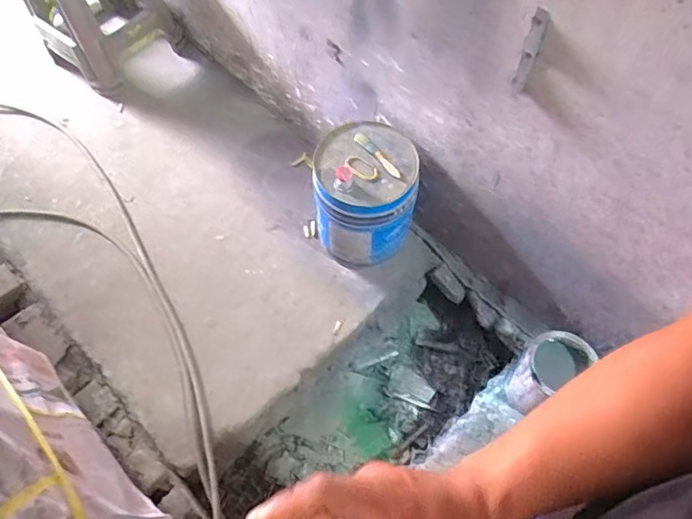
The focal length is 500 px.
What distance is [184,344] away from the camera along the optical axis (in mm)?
1438

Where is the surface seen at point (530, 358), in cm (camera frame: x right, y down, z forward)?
(44.9, 24.0, 121.8)

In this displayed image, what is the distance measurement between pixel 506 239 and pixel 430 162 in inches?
11.79

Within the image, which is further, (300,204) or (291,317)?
(300,204)

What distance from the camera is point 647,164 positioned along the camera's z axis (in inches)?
34.35

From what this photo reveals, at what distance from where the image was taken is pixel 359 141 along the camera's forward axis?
1364mm

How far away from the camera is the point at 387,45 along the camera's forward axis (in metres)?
1.216

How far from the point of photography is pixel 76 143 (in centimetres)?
180.4

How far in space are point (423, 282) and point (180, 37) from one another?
1432 mm

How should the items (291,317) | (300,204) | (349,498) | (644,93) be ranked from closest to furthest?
(349,498), (644,93), (291,317), (300,204)

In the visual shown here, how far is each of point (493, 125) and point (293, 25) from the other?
67.1cm

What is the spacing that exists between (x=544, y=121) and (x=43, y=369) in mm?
1171

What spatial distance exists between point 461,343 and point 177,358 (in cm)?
93.2

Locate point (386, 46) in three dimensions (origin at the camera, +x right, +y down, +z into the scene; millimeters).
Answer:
(99, -519, 1221)

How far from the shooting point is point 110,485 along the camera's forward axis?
93.9 centimetres

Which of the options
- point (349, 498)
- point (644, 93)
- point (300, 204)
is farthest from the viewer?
point (300, 204)

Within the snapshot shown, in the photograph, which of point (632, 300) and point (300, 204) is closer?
point (632, 300)

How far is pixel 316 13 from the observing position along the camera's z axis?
132.0cm

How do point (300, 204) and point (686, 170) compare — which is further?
point (300, 204)

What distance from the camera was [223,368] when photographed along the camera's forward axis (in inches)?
55.51

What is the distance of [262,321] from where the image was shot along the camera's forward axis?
1.503 m

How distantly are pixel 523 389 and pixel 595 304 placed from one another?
0.942 ft

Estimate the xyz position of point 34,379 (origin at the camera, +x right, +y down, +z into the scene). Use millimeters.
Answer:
(-620, 239, 1016)
